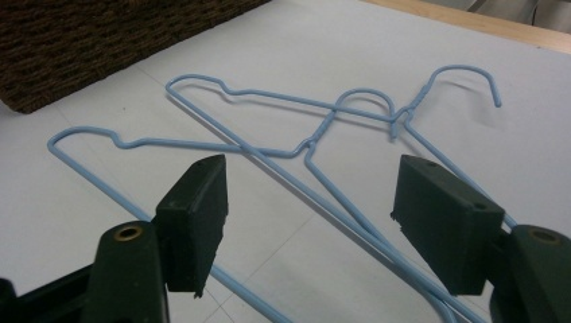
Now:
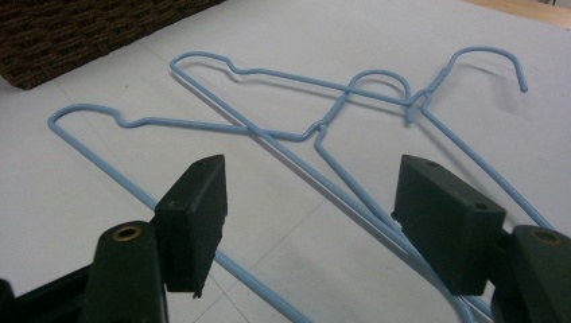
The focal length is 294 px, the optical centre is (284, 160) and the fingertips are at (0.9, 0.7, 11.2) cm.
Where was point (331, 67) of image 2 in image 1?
[319, 87]
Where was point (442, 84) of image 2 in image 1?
[423, 100]
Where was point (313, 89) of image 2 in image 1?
[302, 108]
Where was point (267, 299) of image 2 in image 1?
[261, 310]
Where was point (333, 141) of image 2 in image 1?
[322, 157]
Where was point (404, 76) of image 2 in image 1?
[388, 93]
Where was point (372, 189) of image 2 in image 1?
[359, 201]
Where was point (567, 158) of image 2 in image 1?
[541, 167]
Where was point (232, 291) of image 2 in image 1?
[227, 303]
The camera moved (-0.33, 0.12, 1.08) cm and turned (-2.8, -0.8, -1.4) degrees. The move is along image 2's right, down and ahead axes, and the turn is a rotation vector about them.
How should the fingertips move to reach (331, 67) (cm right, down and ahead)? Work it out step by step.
Match in image 1: (319, 87)
Lens distortion: small
Corrected for the turn = (319, 87) rotated by (2.8, 0.8, 1.4) degrees = (326, 72)
Shift in x = 326 - 331 = -5 px, too small to triangulate
Estimated depth ≈ 27.2 cm
Right of the camera = (x - centre x) * depth / focal length = (331 - 284) * 27.2 / 294 = 4.3 cm
Down from the camera = (y - centre y) * depth / focal length = (67 - 160) * 27.2 / 294 = -8.6 cm
From the fingertips = (right, down, depth) - fingertips = (4.3, -8.6, 27.2) - (0.9, 0.7, 11.2) = (3.4, -9.3, 16.0) cm
If I closed now, would that point be between the fingertips? no
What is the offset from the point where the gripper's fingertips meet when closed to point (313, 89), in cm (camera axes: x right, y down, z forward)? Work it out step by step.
Match in image 1: (302, 108)
Lens distortion: small
Corrected for the turn = (302, 108) rotated by (2.8, 0.8, 1.4) degrees = (308, 93)
Shift in x = 308 - 313 = -5 px, too small to triangulate
Estimated depth ≈ 25.4 cm
Right of the camera = (x - centre x) * depth / focal length = (313 - 284) * 25.4 / 294 = 2.5 cm
Down from the camera = (y - centre y) * depth / focal length = (89 - 160) * 25.4 / 294 = -6.1 cm
From the fingertips = (right, down, depth) - fingertips = (2.5, -6.1, 25.4) - (0.9, 0.7, 11.2) = (1.6, -6.8, 14.2) cm
If I closed now, would that point be between the fingertips? no
